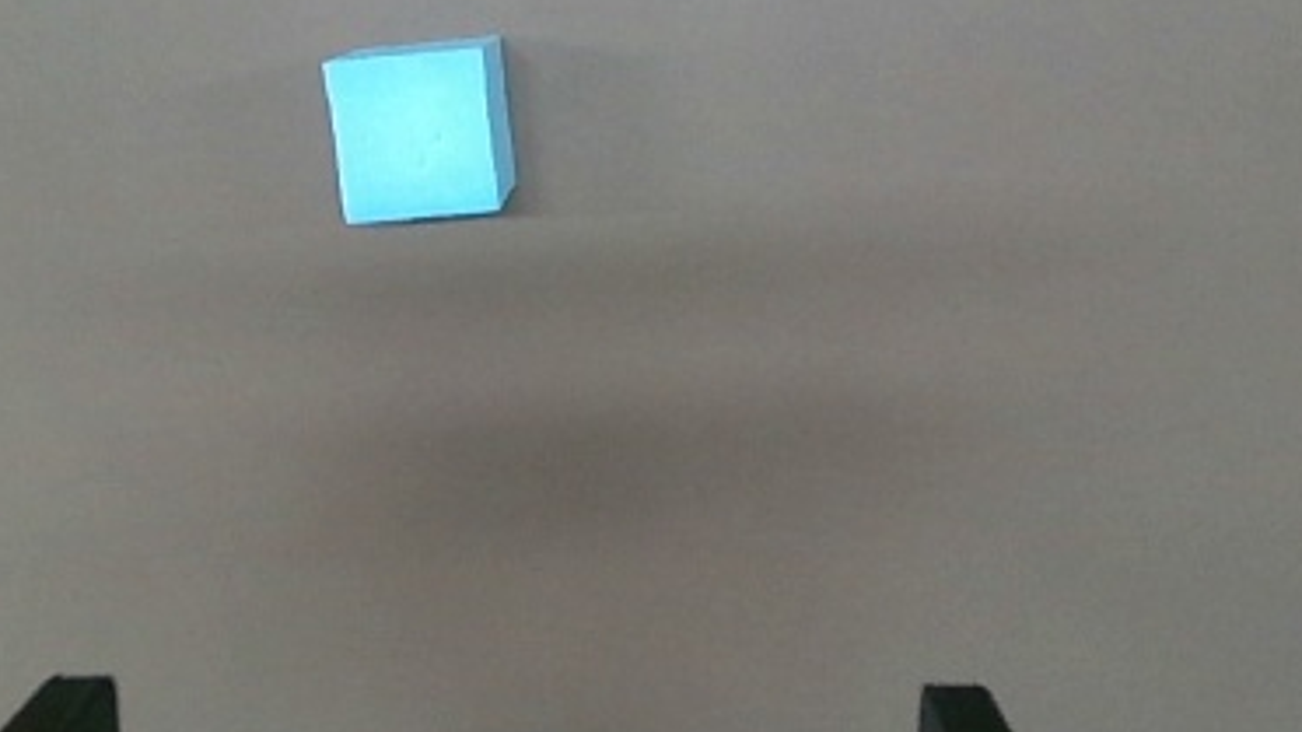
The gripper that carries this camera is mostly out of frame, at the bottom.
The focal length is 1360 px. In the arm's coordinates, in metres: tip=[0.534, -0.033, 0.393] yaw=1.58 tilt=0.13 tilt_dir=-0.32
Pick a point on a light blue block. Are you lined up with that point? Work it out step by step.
Light blue block: pixel (425, 131)
Going straight down, the gripper lands at: (624, 144)
Offset right in the picture ~ -0.072 m
Offset up in the picture ~ 0.017 m
Picture right, in the arm's axes = (cos(yaw), sin(yaw)) = (cos(1.58), sin(1.58)) = (-0.009, 1.000)
Picture up, in the arm's axes = (-sin(yaw), cos(yaw)) = (-1.000, -0.009)
Move = offset right * picture right + offset up * picture up = -0.072 * (-0.009, 1.000) + 0.017 * (-1.000, -0.009) = (-0.016, -0.072) m
Target = tip + move = (0.534, -0.033) + (-0.016, -0.072) = (0.518, -0.105) m
Distance to move = sqrt((-0.016)**2 + (-0.072)**2) = 0.074 m
Lined up (within 0.02 m)? 0.074 >= 0.02, so no
